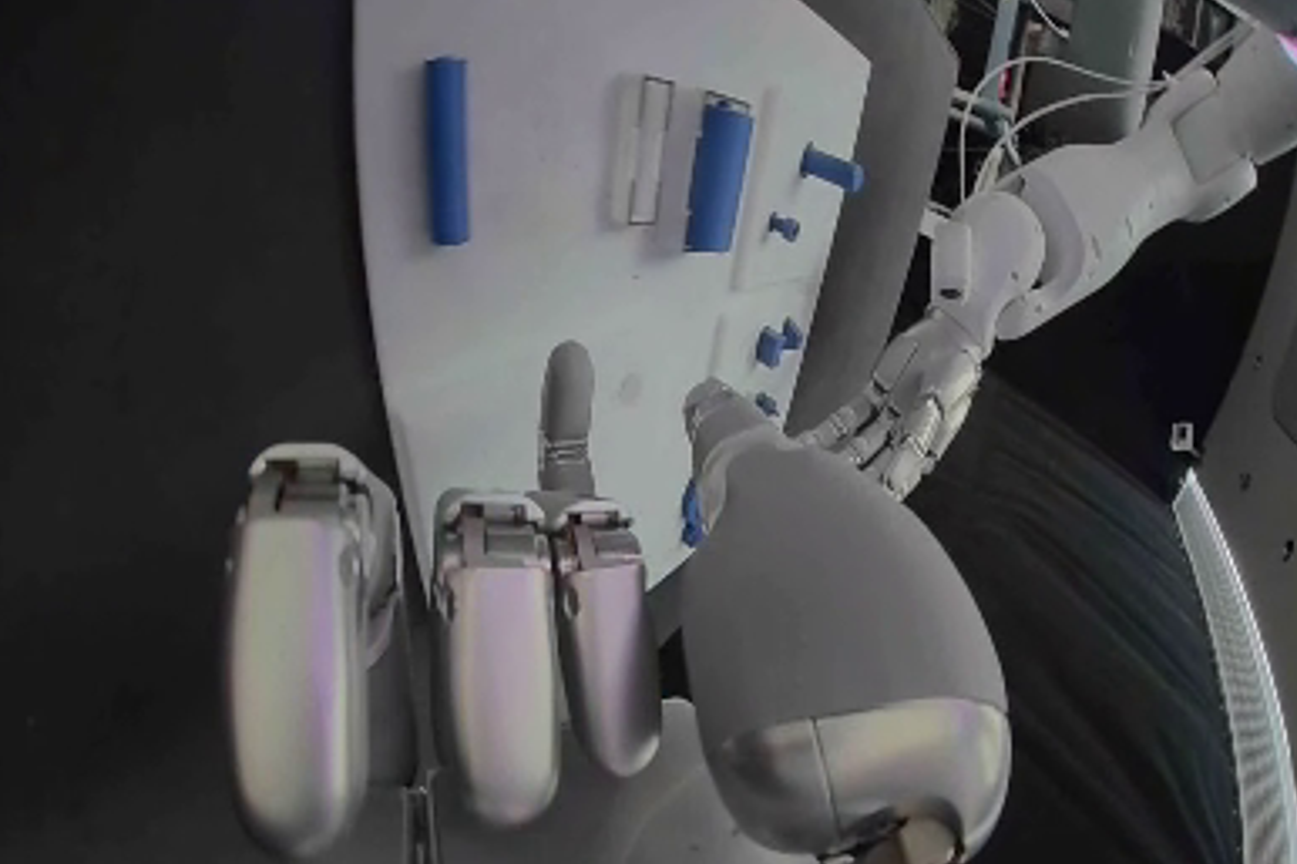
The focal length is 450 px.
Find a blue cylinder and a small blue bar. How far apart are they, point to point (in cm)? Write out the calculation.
Blue cylinder: pixel (448, 79), depth ≈ 11.7 cm
Small blue bar: pixel (818, 163), depth ≈ 28.3 cm
Difference across the image ≈ 19.2 cm
Depth difference = 28.3 − 11.7 = 16.6 cm
Straight-line distance = √(difference across the image² + depth difference²) = √(19.2² + 16.6²) = 25.4 cm
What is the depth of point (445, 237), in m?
0.142
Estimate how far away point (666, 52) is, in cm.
18.6
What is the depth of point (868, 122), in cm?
36.7
